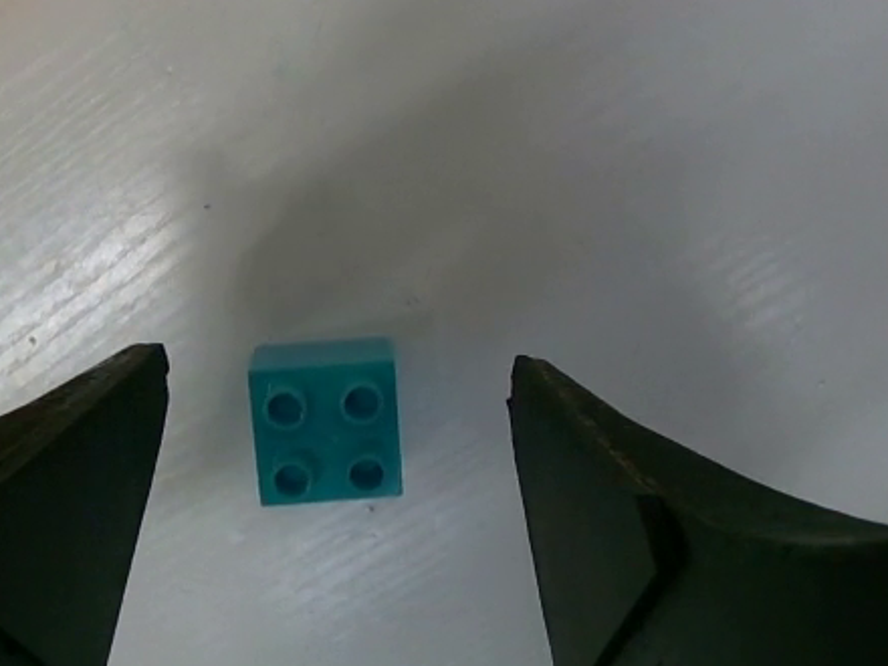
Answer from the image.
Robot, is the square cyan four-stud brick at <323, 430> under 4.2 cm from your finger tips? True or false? True
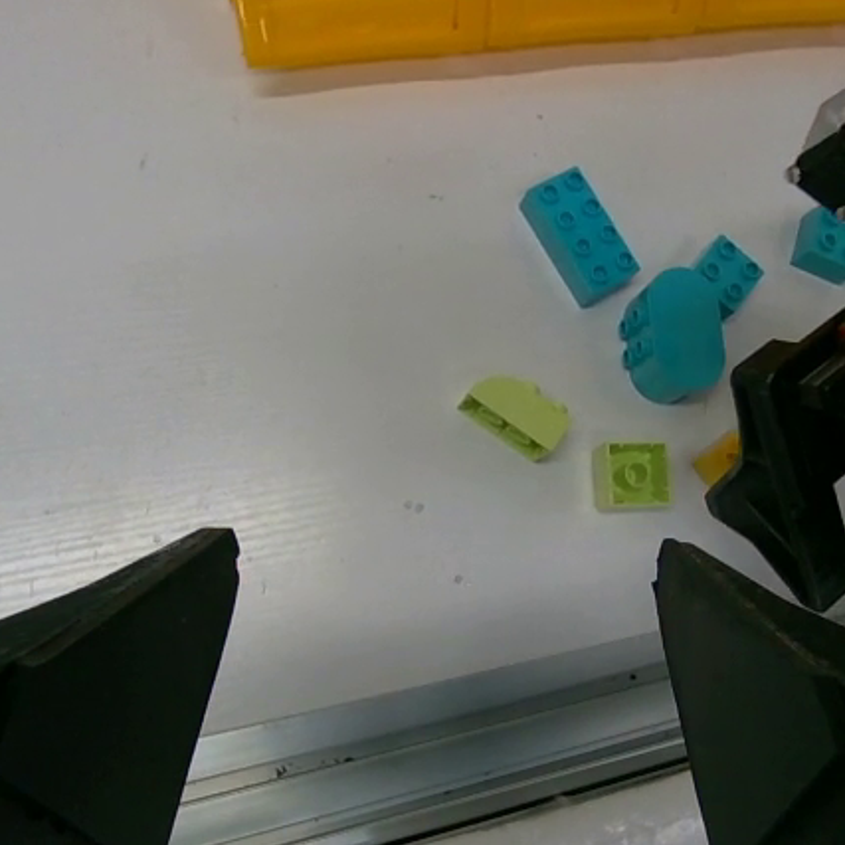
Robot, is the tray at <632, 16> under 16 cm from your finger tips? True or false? False
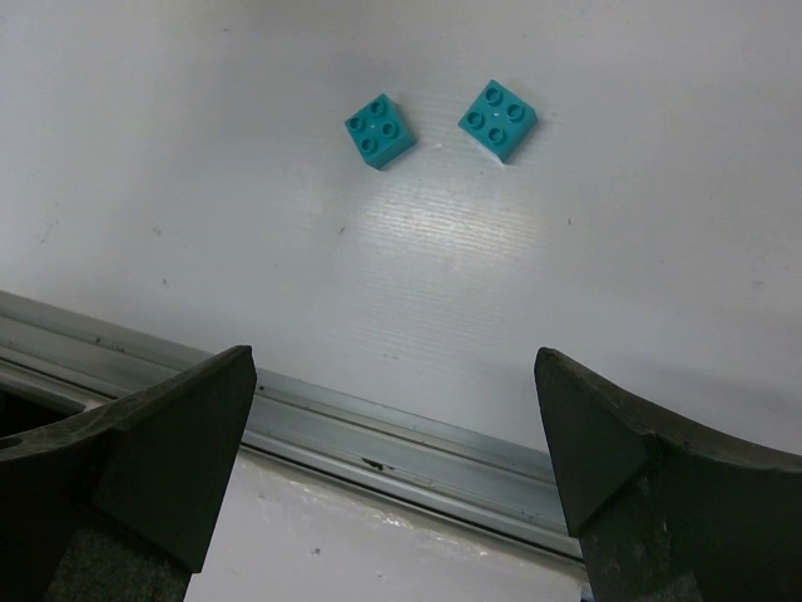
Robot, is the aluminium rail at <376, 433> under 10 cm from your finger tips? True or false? False
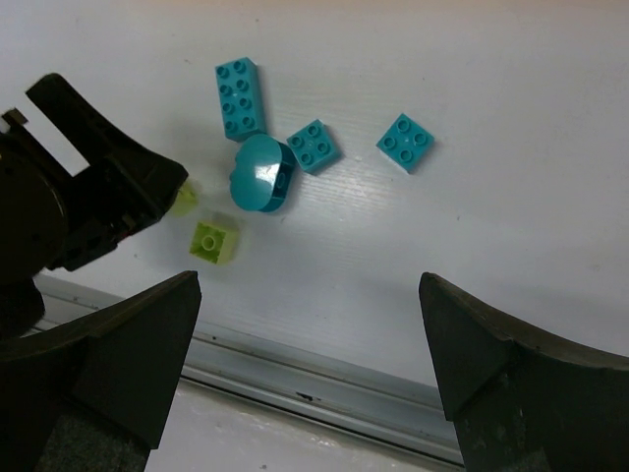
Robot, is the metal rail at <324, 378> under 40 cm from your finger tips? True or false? True
